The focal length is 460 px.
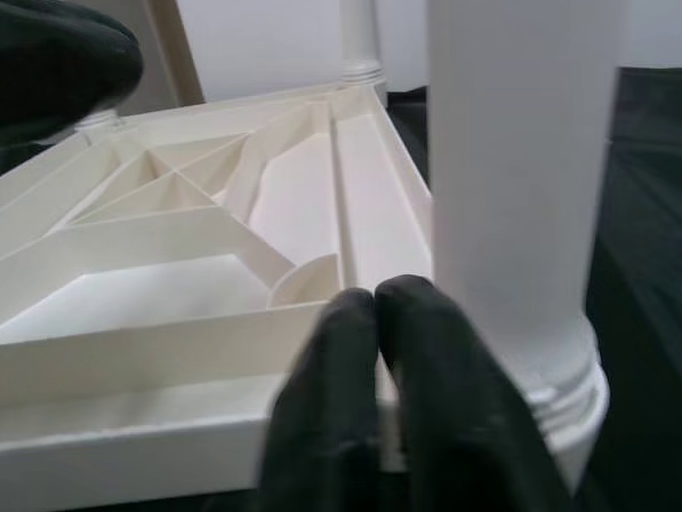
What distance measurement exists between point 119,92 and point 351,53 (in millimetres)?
458

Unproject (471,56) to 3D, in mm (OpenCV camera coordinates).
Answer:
(24, -37, 85)

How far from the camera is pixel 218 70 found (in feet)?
1.850

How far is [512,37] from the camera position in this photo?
0.263 feet

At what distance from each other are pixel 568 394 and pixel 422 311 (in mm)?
58

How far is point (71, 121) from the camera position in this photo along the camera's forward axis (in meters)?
0.096

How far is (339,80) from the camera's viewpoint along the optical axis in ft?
1.735

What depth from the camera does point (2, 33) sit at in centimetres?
8.0

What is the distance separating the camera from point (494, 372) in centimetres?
6.6

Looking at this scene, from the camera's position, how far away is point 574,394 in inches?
4.46

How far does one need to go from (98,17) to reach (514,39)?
8.9 centimetres

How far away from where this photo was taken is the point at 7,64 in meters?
0.082

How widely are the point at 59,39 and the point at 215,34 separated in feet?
1.710

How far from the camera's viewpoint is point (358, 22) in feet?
1.633

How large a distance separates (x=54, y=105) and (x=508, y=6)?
0.086 metres

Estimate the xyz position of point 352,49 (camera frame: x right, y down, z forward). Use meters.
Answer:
(0.012, -0.229, 0.512)

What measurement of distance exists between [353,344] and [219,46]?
0.565 m

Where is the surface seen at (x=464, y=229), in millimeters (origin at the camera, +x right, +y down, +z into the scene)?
(27, -6, 101)
